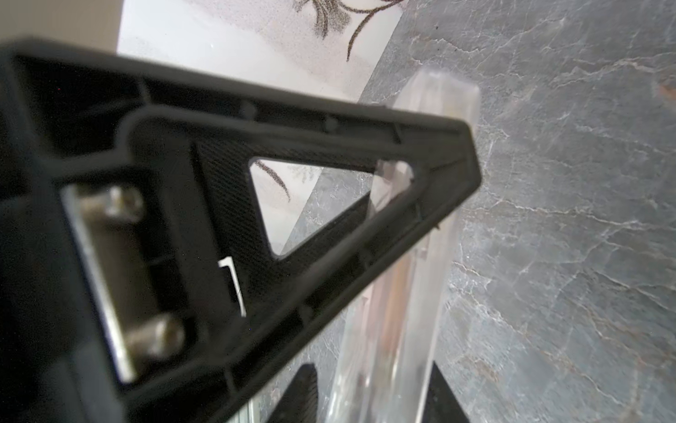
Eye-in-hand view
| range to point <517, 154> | 17.8 centimeters |
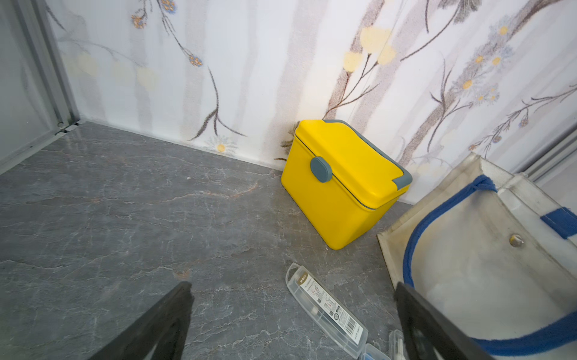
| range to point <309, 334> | 27.3 centimeters |
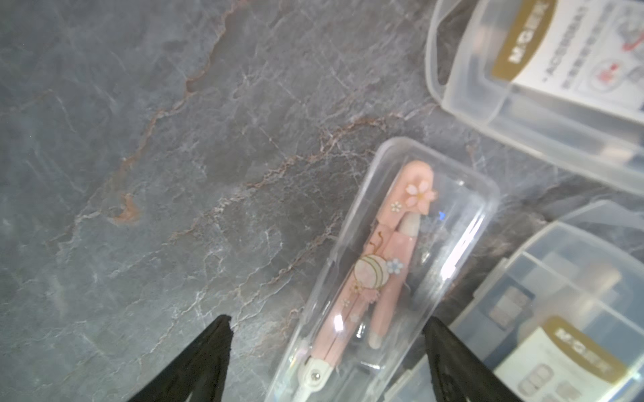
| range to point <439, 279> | 9.9 centimeters |
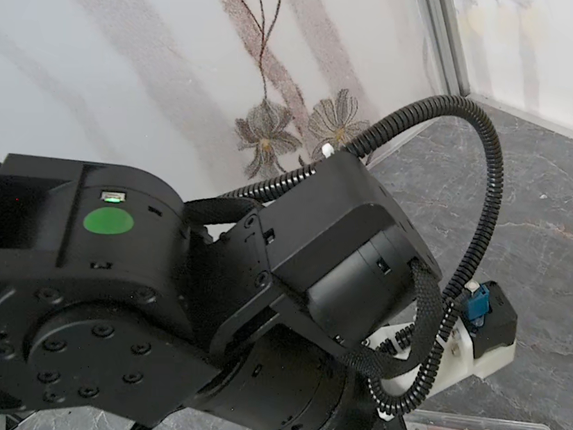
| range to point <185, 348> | 17.7 centimeters |
